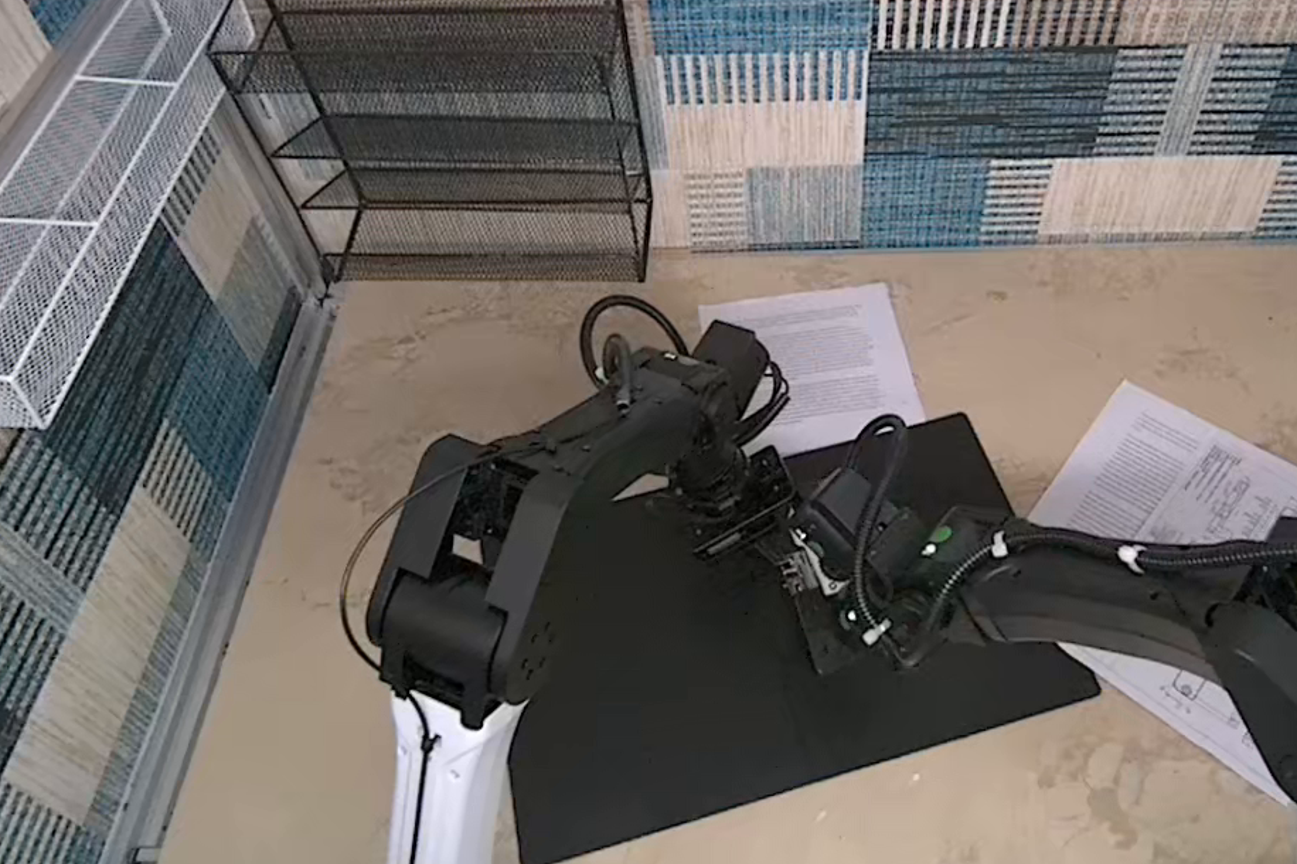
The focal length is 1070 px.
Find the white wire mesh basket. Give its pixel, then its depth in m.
(12, 327), 0.720 m
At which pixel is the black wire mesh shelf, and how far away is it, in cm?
(425, 121), 112.6 cm
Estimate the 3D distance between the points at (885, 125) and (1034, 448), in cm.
37.6
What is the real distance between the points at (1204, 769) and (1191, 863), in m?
0.074
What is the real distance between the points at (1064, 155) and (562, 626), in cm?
81.4
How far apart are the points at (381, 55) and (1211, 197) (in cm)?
91.0
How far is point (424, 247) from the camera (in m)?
1.243
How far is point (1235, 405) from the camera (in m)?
1.104
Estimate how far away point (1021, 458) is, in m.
1.051
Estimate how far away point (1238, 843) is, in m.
0.833
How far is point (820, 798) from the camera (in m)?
0.861
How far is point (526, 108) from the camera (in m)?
1.118
